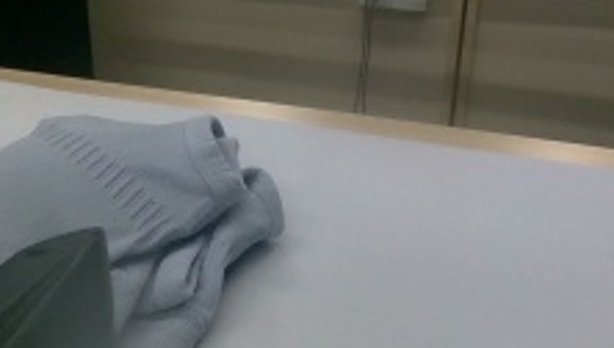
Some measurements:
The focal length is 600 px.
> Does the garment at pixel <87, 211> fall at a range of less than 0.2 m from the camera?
No.
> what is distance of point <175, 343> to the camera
Close to 0.230 m.
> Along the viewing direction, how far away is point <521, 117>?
Somewhere near 1.480 m.
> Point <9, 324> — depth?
The depth is 0.066 m.
